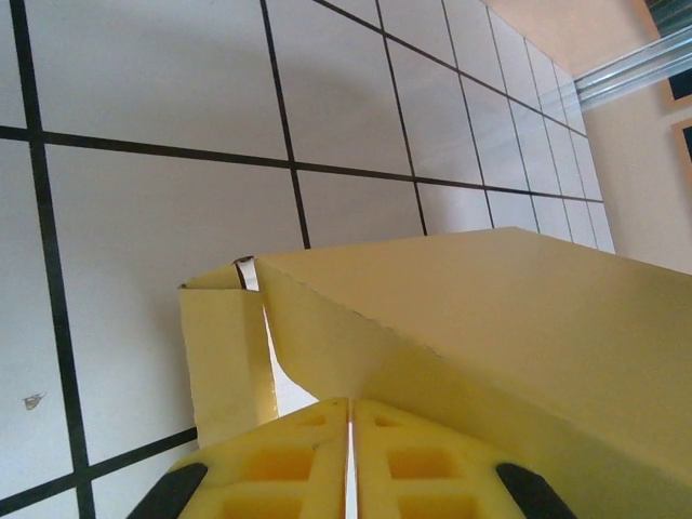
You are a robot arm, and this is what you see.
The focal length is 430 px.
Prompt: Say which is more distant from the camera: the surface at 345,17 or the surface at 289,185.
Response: The surface at 345,17

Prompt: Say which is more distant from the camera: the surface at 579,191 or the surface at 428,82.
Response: The surface at 579,191

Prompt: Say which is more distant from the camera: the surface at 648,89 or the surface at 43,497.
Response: The surface at 648,89

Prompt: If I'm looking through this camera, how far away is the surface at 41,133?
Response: 0.129 metres

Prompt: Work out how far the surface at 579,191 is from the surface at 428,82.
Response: 0.337 metres

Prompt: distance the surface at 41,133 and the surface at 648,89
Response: 0.754 metres

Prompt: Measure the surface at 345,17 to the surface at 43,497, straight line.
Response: 0.263 metres

